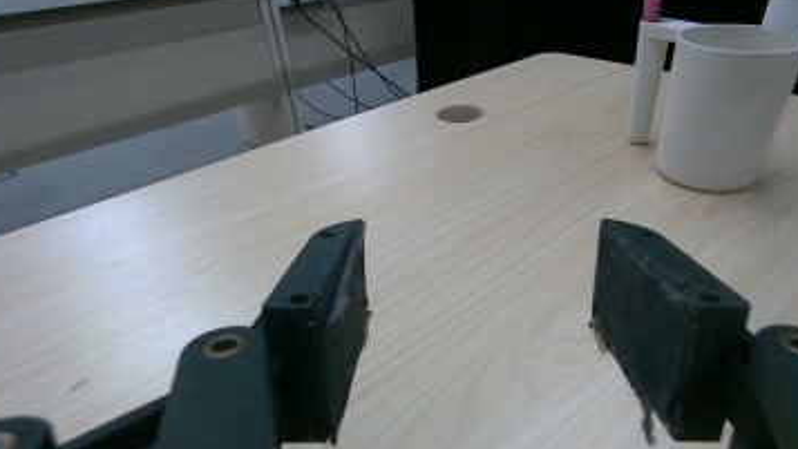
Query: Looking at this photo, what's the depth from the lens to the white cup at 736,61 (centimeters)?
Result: I'd say 28.2 cm.
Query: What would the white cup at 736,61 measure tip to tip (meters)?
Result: Somewhere around 0.117 m.
